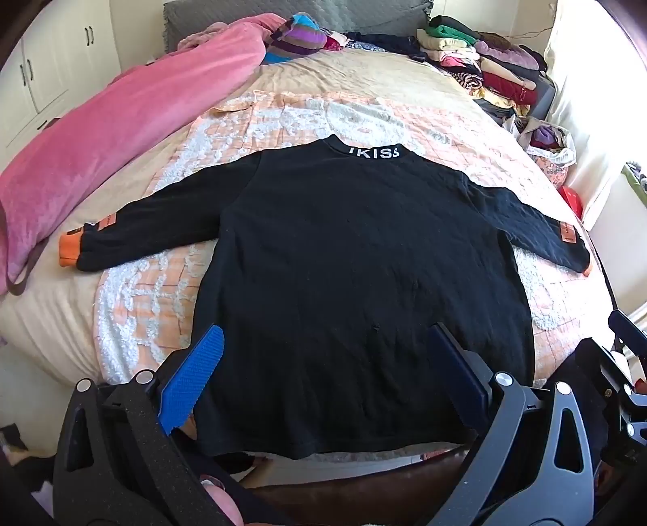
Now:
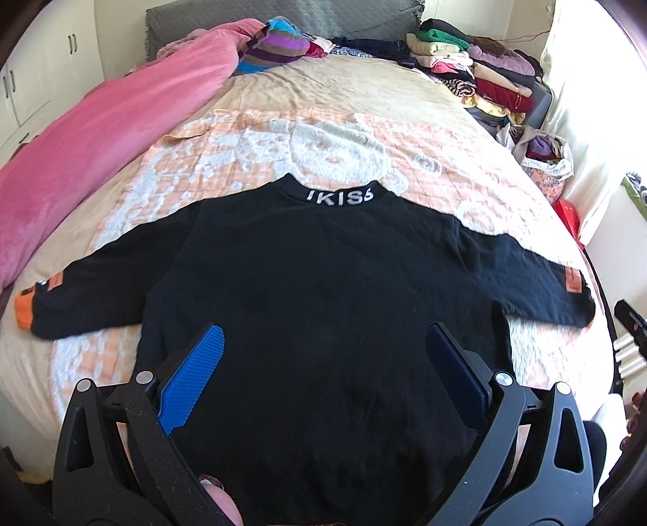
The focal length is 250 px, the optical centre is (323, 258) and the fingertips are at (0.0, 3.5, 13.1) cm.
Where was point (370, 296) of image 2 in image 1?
[404, 217]
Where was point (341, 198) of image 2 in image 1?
[375, 153]
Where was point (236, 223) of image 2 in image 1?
[295, 166]
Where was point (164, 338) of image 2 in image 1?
[240, 244]
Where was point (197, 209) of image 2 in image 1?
[259, 156]
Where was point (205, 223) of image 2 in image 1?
[268, 166]
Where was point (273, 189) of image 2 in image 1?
[322, 144]
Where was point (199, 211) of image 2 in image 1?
[261, 158]
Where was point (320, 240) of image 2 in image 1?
[363, 179]
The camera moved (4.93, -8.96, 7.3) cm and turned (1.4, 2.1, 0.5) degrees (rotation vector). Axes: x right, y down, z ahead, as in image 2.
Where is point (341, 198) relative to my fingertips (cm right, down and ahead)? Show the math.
Match in image 1: (375, 153)
Lens distortion: too large to triangulate
Estimated depth: about 32.8 cm
Right of the camera: about 2.5 cm
Down from the camera: about -8.1 cm
Offset = (right, down, depth) - fingertips = (2.5, -8.1, 32.8) - (0.0, 3.5, 13.1) = (2.5, -11.6, 19.7) cm
Is that point where the fingertips would close? no
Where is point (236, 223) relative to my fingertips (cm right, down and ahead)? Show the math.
Match in image 1: (295, 166)
Lens distortion: too large to triangulate
Estimated depth: about 29.3 cm
Right of the camera: about -10.6 cm
Down from the camera: about -4.3 cm
Offset = (right, down, depth) - fingertips = (-10.6, -4.3, 29.3) - (0.0, 3.5, 13.1) = (-10.6, -7.8, 16.2) cm
Is that point where the fingertips would close? no
